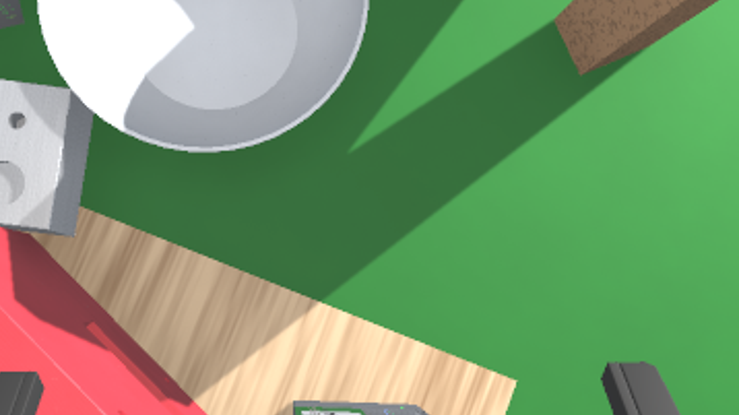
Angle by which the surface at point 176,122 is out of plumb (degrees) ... 38
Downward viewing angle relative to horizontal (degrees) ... 80
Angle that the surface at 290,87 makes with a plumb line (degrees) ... 41
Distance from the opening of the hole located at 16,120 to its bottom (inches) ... 0.5
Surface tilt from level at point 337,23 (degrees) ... 57
